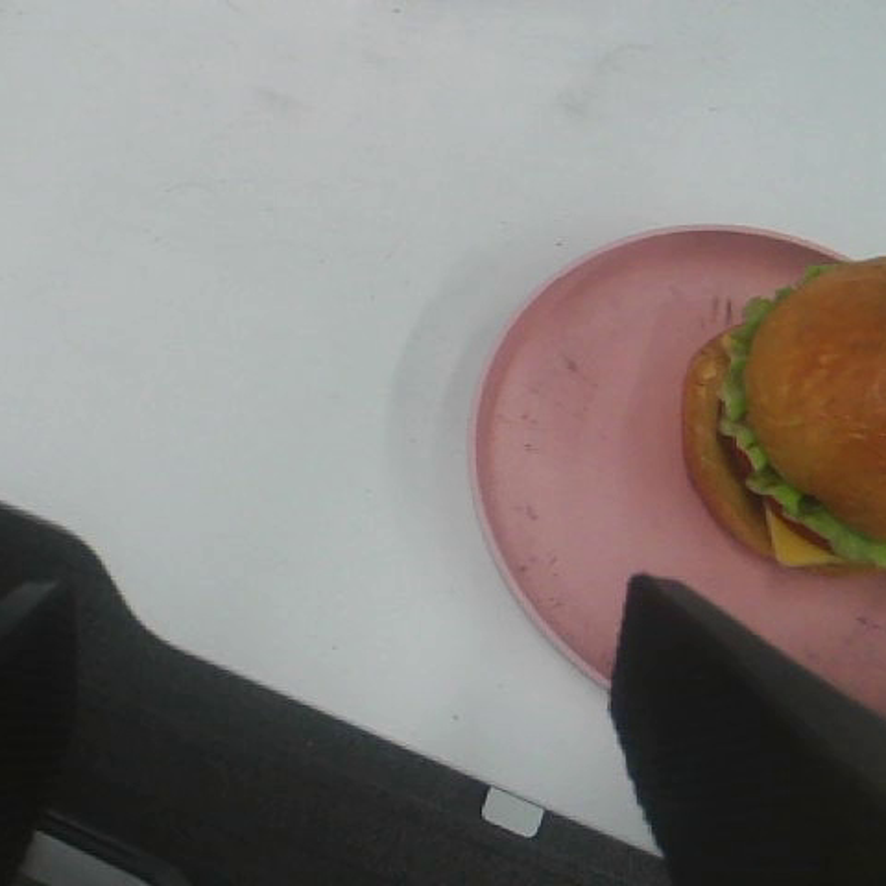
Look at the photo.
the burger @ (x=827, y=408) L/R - Right.
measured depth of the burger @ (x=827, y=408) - 0.301 meters.
